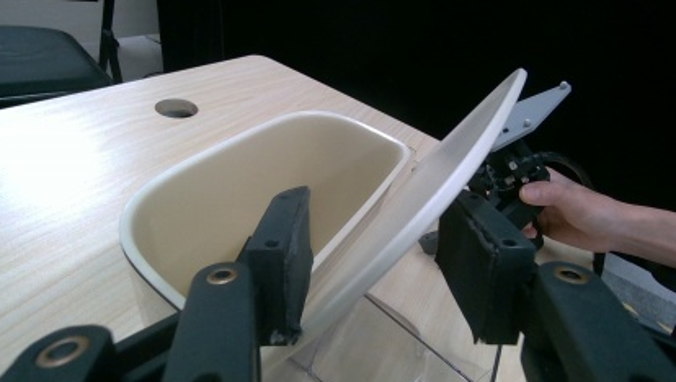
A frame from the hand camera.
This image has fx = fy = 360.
which one closer to camera, the surface at (22, 131) or the surface at (521, 322)? -> the surface at (521, 322)
am i right that the surface at (115, 23) is further from camera than the surface at (208, 186)
Return a boolean. -> true
Could you tell me how far apart the surface at (22, 131) and the surface at (428, 278) really are? In inches, please. -> ~16.5 inches
Along the optical axis, what's the offset from the surface at (268, 324) to the surface at (428, 278)? In inches, please. -> ~9.8 inches
The surface at (369, 23) closer than 64 inches to the lens? Return a boolean. -> true
Measure the surface at (369, 23) to the surface at (208, 186), straight line. In inches, please. -> ~34.6 inches
